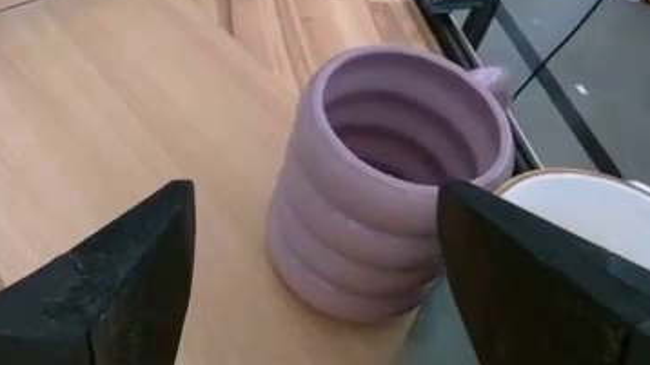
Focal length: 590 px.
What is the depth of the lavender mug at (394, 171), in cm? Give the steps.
Physical size ≈ 12.3 cm
Edge pixels: (354, 320), (427, 54)
Apparent size = sqrt((427 - 354)^2 + (320 - 54)^2) = 276 px
Distance from the camera = focal length * physical size / apparent size = 590 * 12.3 / 276 = 26.3 cm
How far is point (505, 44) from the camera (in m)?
2.159
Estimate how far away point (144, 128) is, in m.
0.342
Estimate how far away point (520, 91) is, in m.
1.977
